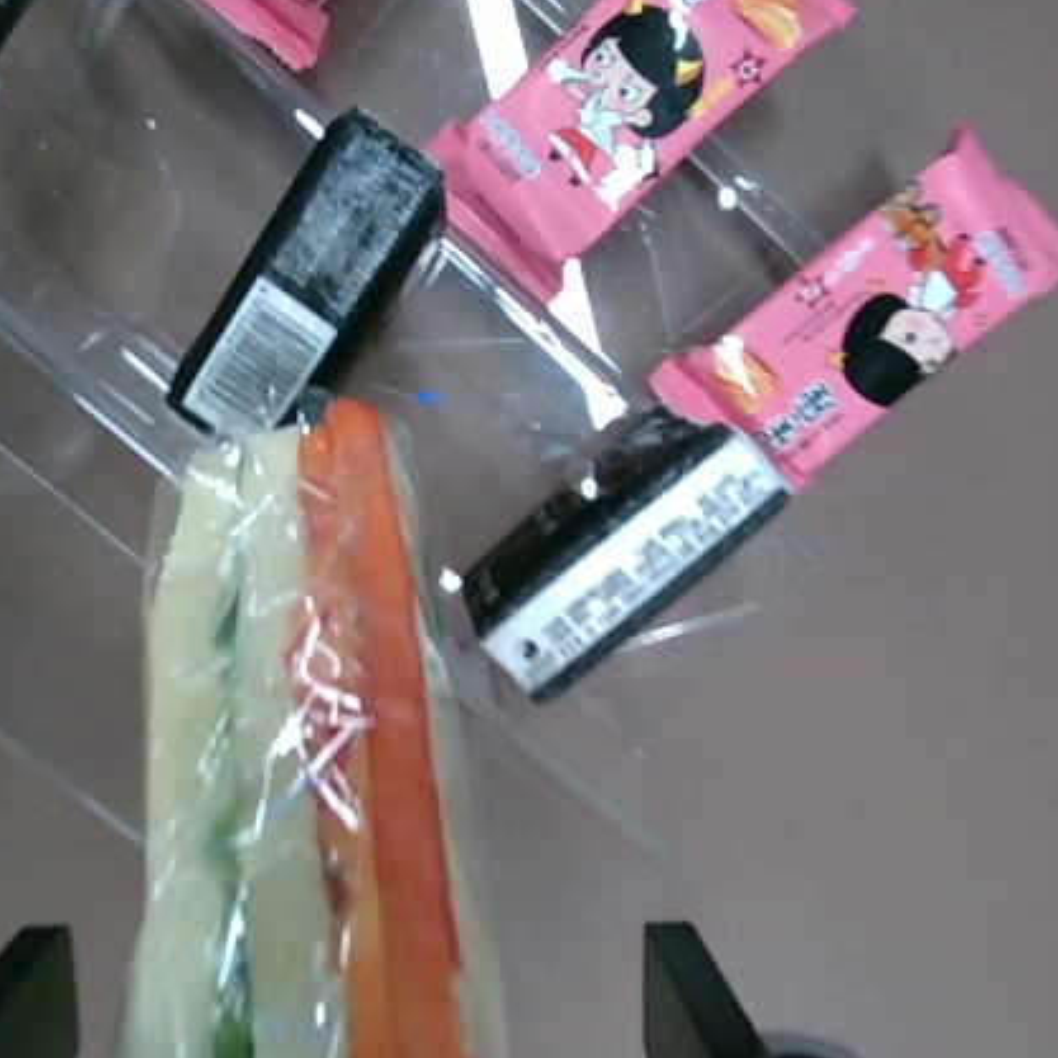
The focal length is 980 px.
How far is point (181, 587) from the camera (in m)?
0.18
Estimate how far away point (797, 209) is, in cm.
33.4
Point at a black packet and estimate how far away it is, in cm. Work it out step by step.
Position in the image: (313, 270)
Edge pixels: (218, 434), (406, 142)
Span in the image = √((406 - 218)² + (434 - 142)²) = 347 px
Physical span ≈ 7.2 cm
Depth = focal length × physical span / span in the image = 980 × 7.2 / 347 = 20.3 cm
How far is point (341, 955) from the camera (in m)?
0.14
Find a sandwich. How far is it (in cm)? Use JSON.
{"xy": [305, 853], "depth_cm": 14.7}
